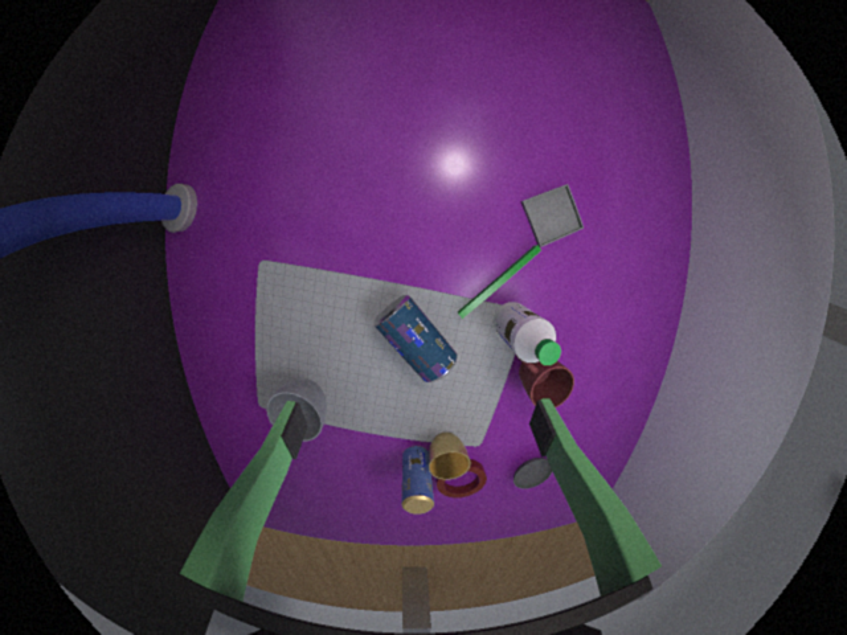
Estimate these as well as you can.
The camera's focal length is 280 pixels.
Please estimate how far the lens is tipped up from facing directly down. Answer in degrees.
About 16 deg
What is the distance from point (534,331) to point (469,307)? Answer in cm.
About 11.8 cm
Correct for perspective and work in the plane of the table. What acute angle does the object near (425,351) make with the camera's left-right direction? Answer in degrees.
About 52 deg
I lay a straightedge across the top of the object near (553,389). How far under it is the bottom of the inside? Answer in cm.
About 7.0 cm
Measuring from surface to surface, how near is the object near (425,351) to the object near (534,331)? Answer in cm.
About 7.2 cm
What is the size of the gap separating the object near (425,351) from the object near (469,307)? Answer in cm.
About 4.0 cm
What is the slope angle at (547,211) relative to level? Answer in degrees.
About 0 deg
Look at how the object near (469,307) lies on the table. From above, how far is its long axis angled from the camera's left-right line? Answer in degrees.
About 41 deg
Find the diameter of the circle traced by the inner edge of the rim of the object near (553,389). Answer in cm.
About 7.4 cm
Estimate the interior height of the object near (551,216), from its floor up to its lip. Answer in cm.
About 0.9 cm
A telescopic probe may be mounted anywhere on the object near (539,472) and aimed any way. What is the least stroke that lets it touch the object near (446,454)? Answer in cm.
About 14.8 cm
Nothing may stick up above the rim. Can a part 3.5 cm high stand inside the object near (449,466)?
Yes
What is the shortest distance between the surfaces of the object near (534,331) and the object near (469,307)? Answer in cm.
About 3.1 cm
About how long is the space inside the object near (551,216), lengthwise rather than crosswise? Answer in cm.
About 8.7 cm
